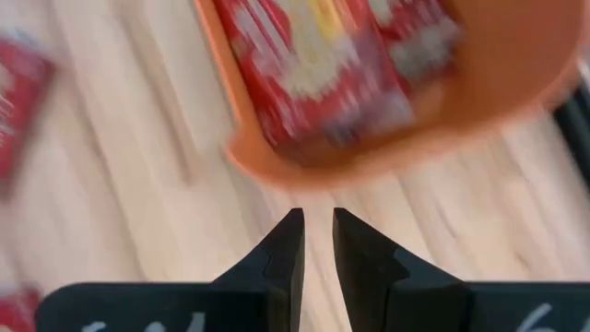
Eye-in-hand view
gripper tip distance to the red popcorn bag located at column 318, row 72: 13.2 cm
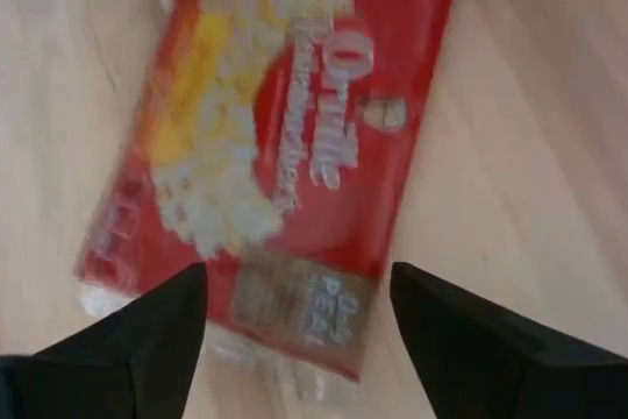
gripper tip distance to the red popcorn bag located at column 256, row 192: 3.2 cm
